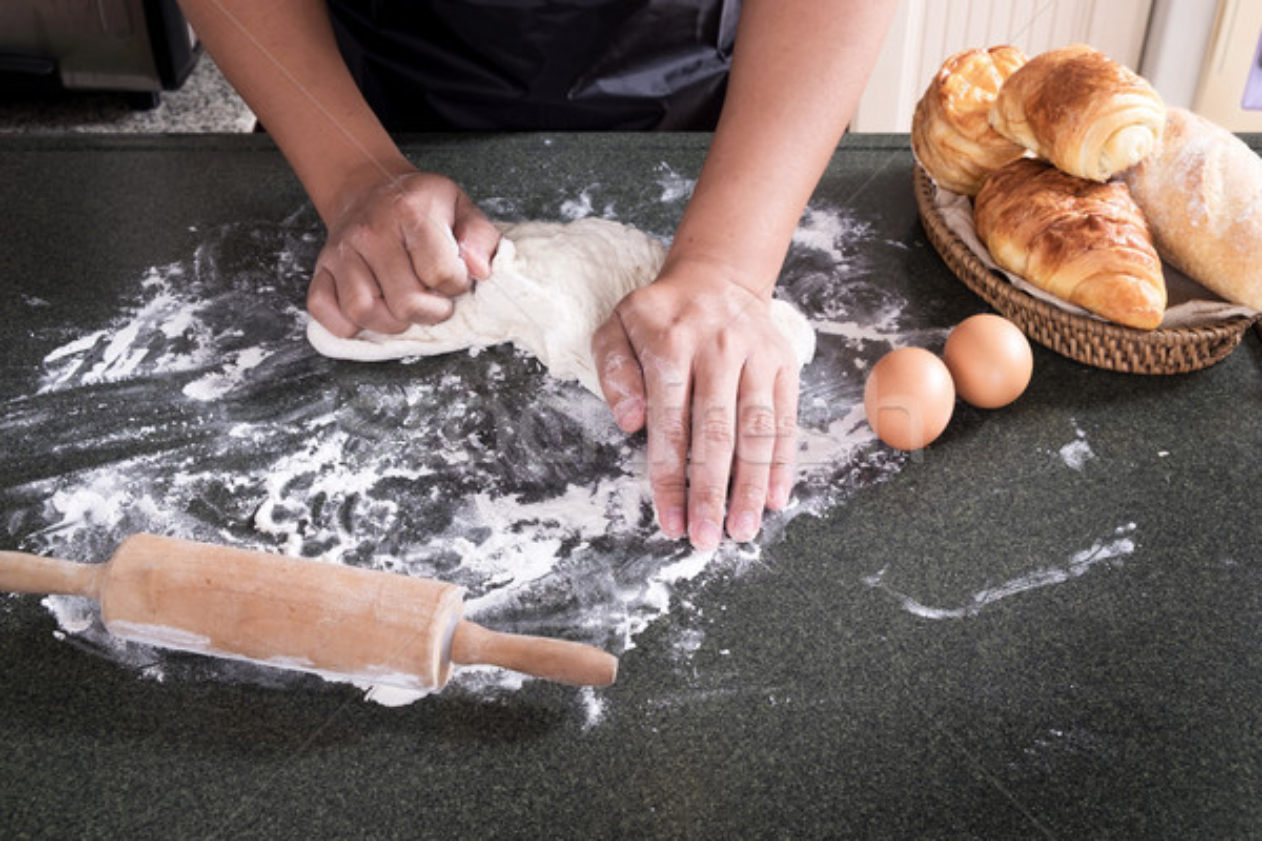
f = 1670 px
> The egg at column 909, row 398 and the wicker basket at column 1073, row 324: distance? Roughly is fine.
~13 cm
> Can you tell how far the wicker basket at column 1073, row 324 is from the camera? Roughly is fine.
~102 cm
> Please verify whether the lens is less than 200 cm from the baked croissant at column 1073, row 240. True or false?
True
